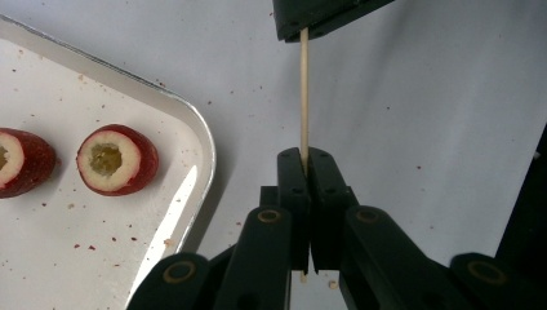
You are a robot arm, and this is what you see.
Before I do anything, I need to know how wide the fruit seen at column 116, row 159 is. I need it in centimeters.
Approx. 2.9 cm
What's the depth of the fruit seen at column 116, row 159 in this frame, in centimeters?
Approx. 11.9 cm
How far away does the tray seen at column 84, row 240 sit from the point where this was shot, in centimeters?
Approx. 13.1 cm
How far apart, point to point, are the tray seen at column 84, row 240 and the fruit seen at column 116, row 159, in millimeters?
Approx. 46 mm
